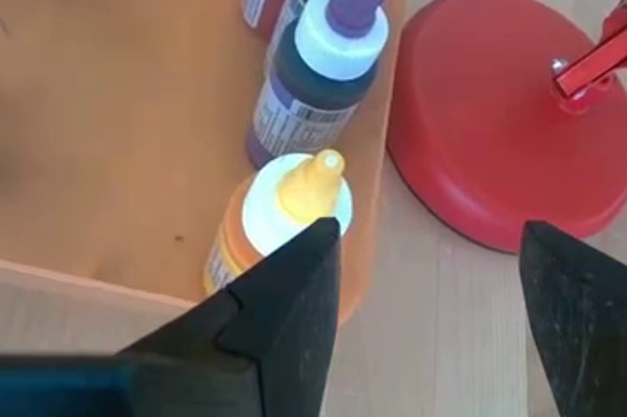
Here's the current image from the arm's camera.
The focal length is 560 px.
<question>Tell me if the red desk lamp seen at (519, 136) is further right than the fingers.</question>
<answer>Yes</answer>
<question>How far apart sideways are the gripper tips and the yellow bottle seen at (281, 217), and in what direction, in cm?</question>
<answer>3.5 centimetres left.</answer>
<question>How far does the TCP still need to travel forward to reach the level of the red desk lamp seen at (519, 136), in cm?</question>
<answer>16.4 centimetres ahead.</answer>
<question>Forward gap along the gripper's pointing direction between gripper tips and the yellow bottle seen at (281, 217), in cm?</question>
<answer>Something like 3.2 centimetres.</answer>
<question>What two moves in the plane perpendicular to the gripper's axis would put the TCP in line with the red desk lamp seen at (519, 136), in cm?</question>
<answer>Move the gripper 5.8 centimetres right and 3.0 centimetres down.</answer>
